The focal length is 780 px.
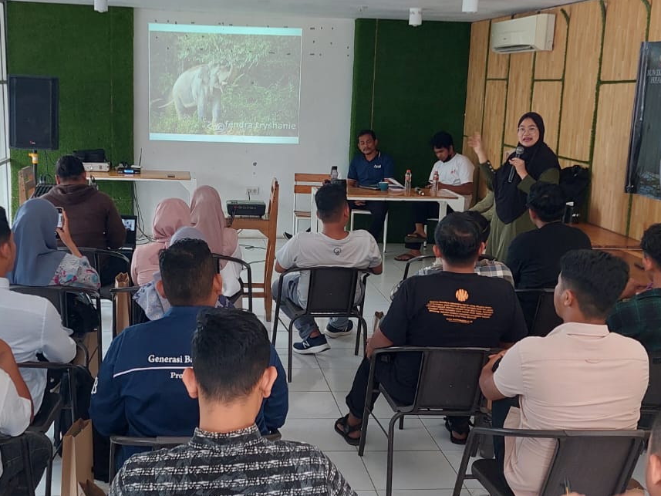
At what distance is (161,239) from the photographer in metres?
4.16

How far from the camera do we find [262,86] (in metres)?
8.53

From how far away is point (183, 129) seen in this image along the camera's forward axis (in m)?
8.50

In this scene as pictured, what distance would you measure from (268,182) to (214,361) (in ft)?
23.9

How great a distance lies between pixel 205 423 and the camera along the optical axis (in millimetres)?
1539

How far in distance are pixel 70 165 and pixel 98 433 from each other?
250 cm

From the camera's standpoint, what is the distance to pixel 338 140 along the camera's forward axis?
8763mm

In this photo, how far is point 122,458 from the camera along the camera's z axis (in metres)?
2.31

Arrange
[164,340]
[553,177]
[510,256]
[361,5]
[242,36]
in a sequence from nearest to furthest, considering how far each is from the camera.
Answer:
[164,340], [510,256], [553,177], [361,5], [242,36]

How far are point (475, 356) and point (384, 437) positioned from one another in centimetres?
105

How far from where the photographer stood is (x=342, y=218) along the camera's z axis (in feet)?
14.6

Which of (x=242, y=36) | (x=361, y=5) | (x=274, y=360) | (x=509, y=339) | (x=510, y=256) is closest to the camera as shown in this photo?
(x=274, y=360)

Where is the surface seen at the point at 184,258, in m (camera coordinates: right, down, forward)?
(-0.46, 0.03, 2.42)

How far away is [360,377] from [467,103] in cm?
569

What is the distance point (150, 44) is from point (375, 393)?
596 centimetres

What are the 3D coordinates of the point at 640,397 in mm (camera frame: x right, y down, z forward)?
(940, 455, 2405)

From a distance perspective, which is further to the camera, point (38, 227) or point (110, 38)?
point (110, 38)

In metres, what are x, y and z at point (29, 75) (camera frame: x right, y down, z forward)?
(-3.08, -1.77, 7.82)

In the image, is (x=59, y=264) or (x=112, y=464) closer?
(x=112, y=464)

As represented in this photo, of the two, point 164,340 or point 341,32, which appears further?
point 341,32

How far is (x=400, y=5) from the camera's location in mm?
7003

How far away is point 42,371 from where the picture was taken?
2.82m

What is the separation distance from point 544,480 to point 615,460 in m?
0.22
